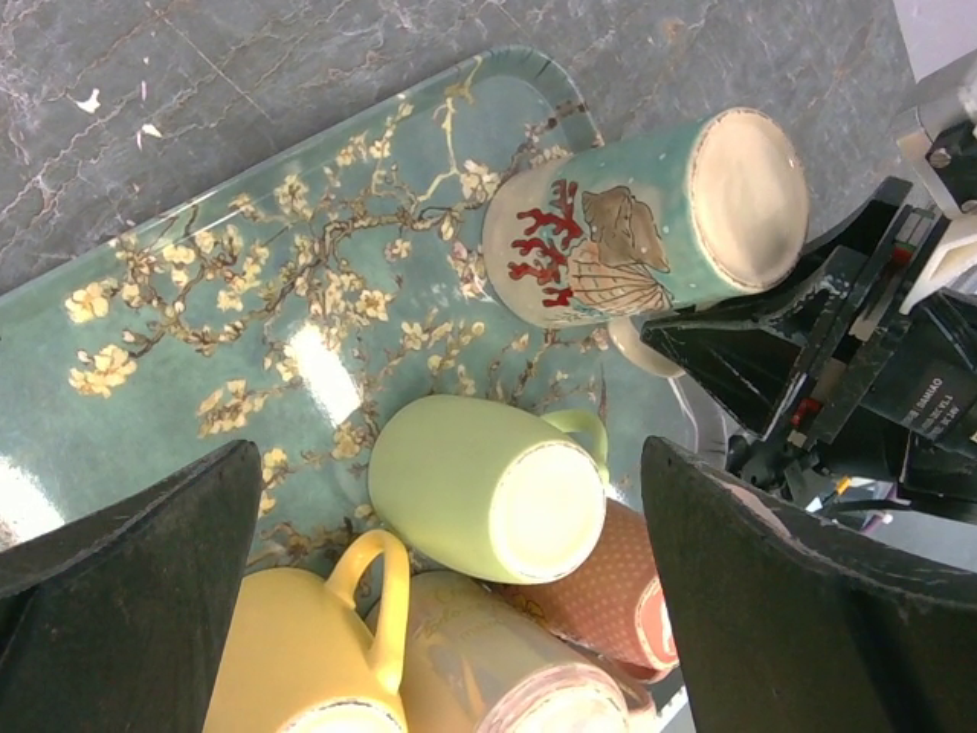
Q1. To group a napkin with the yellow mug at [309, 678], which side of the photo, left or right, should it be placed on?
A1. left

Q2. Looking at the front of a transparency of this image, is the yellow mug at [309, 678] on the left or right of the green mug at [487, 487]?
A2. left

